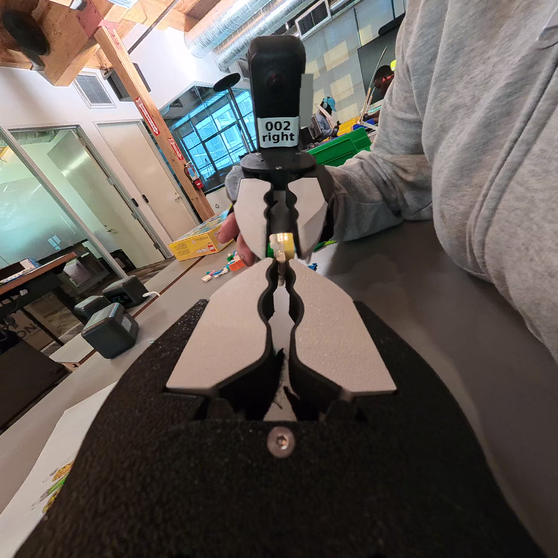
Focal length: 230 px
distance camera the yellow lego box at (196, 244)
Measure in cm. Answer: 66.2 cm
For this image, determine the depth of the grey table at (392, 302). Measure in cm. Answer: 22.4 cm
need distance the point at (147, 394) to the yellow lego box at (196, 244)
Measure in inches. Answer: 25.4 in
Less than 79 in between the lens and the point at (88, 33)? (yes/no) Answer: No
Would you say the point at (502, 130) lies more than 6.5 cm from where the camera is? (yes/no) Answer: Yes
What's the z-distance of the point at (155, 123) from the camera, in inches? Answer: 125.6 in
